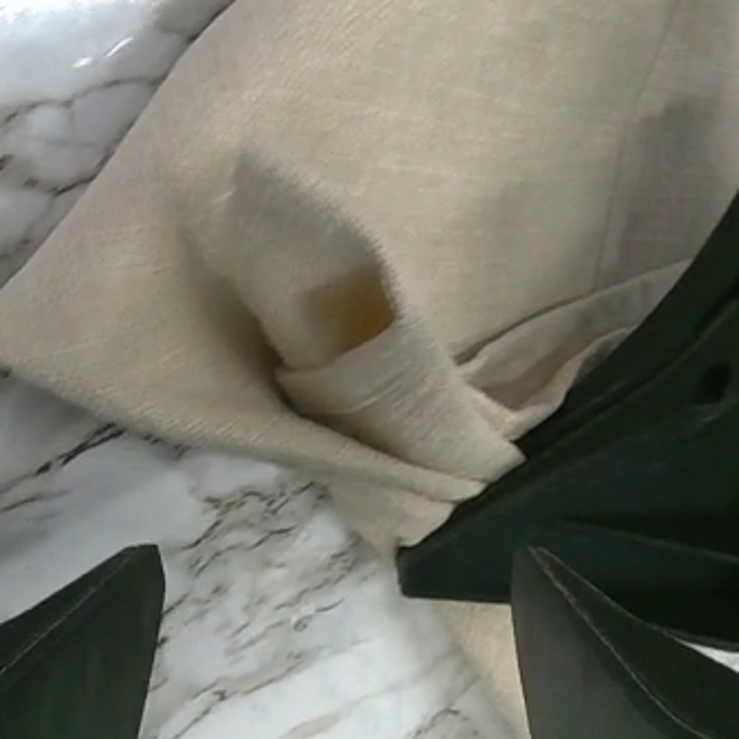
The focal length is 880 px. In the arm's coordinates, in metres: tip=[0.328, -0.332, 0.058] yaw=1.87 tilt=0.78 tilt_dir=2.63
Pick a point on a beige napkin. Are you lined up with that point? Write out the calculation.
Beige napkin: pixel (438, 159)
Where the gripper would land if lowered vertically: (224, 493)
Offset right in the image ≈ 0.046 m
Offset up in the image ≈ 0.064 m
Image right, in the arm's axes = (cos(yaw), sin(yaw)) = (cos(1.87), sin(1.87)) = (-0.295, 0.956)
Image up, in the arm's axes = (-sin(yaw), cos(yaw)) = (-0.956, -0.295)
Move = offset right × image right + offset up × image up = 0.046 × (-0.295, 0.956) + 0.064 × (-0.956, -0.295) = (-0.075, 0.025) m
Target = tip + move = (0.328, -0.332) + (-0.075, 0.025) = (0.253, -0.307) m
Length of the move = √((-0.075)² + 0.025²) = 0.079 m
Lined up (within 0.02 m)? 0.079 ≥ 0.02, so no
